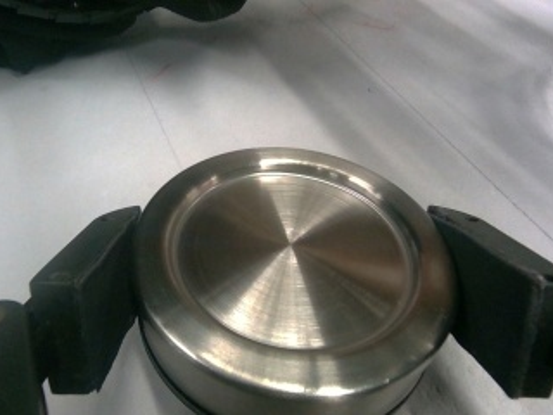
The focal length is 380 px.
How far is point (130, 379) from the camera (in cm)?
9.7
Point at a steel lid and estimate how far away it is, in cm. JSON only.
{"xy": [298, 287], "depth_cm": 7.4}
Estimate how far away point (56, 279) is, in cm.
6.2
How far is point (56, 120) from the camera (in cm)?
15.4
